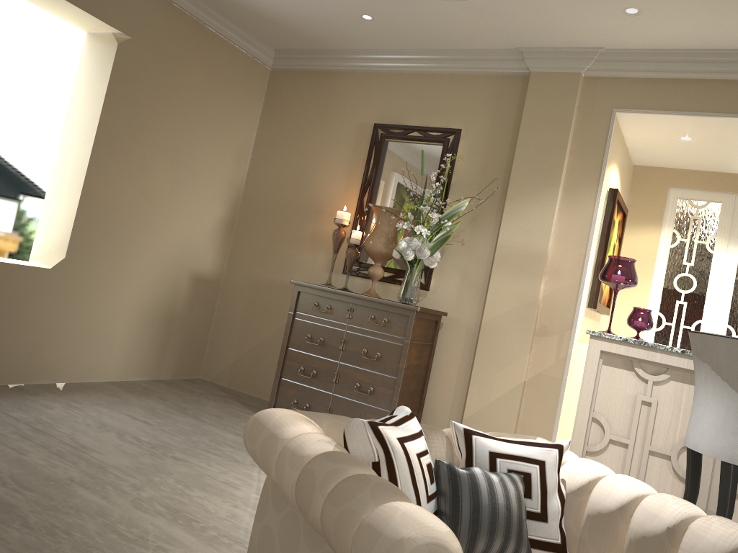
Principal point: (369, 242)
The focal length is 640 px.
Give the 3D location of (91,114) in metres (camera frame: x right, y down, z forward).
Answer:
(-1.52, -0.70, 3.49)

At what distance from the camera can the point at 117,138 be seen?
3571 millimetres

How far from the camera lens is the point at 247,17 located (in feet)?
13.3

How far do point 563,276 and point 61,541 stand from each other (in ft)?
8.62

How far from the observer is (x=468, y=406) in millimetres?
3508

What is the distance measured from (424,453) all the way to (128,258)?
116 inches

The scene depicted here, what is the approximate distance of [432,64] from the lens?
3981 mm

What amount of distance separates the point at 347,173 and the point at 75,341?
1.91 m

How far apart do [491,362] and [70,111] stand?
273 cm

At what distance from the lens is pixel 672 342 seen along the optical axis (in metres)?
4.14

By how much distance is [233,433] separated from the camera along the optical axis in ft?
10.5

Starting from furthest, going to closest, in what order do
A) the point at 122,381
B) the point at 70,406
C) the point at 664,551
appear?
the point at 122,381 > the point at 70,406 > the point at 664,551

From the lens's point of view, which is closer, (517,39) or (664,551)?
(664,551)

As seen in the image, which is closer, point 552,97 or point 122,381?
point 552,97

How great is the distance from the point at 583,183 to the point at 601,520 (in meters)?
2.41

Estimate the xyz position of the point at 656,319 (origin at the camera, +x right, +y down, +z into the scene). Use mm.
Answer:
(1890, 507, 4200)

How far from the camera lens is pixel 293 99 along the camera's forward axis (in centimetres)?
449

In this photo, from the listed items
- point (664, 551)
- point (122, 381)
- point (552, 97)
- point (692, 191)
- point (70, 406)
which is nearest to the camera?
point (664, 551)

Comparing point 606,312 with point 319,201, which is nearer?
point 606,312

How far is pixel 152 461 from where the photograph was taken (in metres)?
2.53

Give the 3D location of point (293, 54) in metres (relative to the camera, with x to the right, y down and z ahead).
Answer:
(-0.53, -1.33, 4.51)

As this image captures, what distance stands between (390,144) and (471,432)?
282 cm

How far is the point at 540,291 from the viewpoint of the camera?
11.3ft
